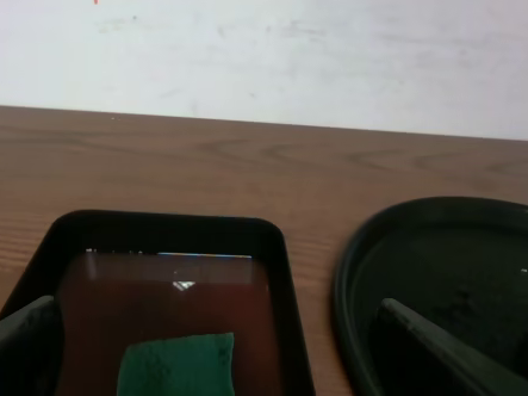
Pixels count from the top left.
* **the green sponge @ column 178, row 366 fingertip range:** 5.9 inches
* **end effector to the rectangular dark red-brown tray @ column 169, row 235 axial:** 8.1 inches
* **the rectangular dark red-brown tray @ column 169, row 235 offset from gripper (L/R):** 1.6 inches to the left
